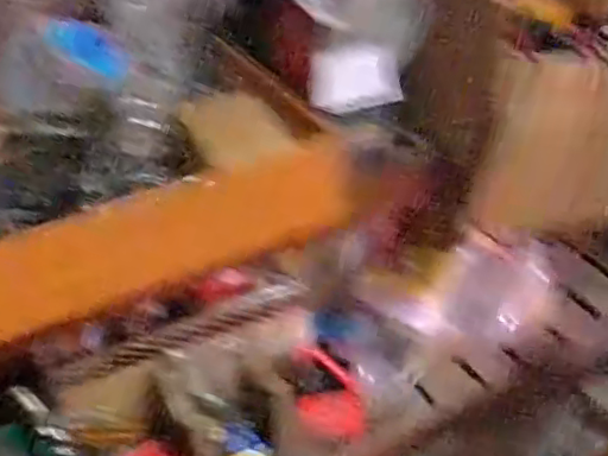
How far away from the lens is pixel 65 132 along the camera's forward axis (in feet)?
1.700

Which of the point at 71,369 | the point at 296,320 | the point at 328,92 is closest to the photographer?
the point at 328,92

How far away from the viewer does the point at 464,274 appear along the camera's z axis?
2.790 feet

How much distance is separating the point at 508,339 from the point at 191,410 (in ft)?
1.232

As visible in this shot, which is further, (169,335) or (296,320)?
(296,320)

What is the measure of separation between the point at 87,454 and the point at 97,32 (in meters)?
0.396

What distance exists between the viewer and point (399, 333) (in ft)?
2.747

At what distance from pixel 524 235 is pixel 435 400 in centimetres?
21.6

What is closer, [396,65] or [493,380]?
[396,65]

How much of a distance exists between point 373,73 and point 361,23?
3.5cm

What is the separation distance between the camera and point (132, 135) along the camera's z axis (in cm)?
52.2

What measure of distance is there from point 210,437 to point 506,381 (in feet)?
1.156

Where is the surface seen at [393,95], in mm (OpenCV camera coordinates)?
(64, -95, 519)

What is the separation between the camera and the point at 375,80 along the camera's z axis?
1.680 feet

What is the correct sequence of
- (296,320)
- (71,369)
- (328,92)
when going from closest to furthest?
(328,92) → (71,369) → (296,320)

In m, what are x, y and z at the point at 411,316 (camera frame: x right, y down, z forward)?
(0.125, 0.103, 0.842)

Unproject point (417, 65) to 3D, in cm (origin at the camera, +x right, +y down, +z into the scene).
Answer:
(8.1, -11.5, 51.5)

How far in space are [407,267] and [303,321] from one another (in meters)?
0.154

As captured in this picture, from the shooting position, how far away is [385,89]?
20.31 inches

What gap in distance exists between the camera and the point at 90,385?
69.8 centimetres

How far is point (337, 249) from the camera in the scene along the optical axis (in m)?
0.861

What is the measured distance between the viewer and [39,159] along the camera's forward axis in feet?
1.670

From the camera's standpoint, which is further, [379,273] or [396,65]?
[379,273]
